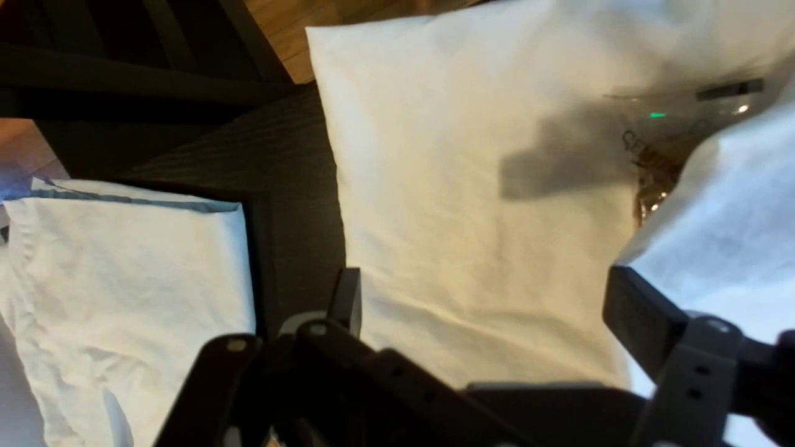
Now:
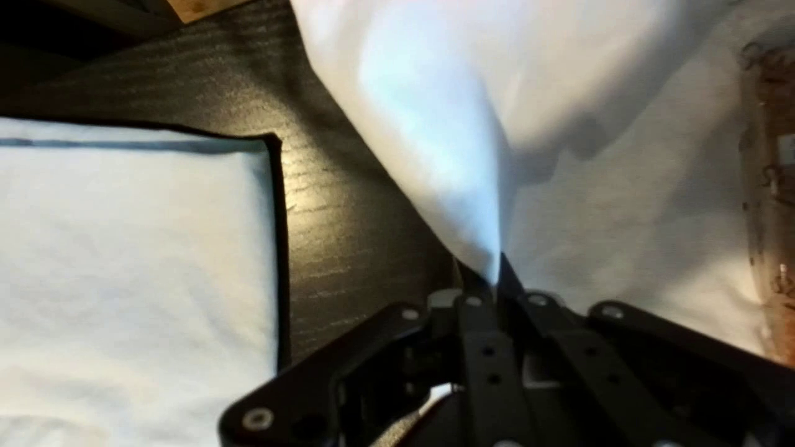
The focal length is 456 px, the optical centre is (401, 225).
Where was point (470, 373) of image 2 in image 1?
on the gripper
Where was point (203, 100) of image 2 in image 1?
[210, 178]
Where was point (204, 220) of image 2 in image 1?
[206, 251]
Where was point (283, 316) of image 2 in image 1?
[258, 315]
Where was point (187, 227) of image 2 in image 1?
[198, 254]
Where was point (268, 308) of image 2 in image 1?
[243, 309]
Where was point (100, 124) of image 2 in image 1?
[164, 189]
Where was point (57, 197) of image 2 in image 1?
[139, 231]
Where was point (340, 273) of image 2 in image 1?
[289, 291]
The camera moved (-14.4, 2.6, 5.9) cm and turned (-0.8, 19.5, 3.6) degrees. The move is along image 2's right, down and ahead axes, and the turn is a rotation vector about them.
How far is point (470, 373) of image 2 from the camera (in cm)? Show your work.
Same point in image 1: it moves with the camera, so can't triangulate
Depth ≈ 9.1 cm
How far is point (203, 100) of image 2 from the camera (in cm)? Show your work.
Same point in image 1: (210, 178)
Lens distortion: small
Corrected for the turn = (210, 178) rotated by (0.8, -19.5, -3.6) degrees = (-17, 180)
Parallax in x = -17 - 203 = -220 px
Pixels from centre = -17 - 401 = -418 px
Depth = (focal length * move right - pixels from centre * move ahead) / parallax = (456 * (-14.4) - (-418) * 5.9) / (-220) = (-6566.4 - (-2466.2)) / (-220) = -4100.2 / (-220) = 18.6 cm
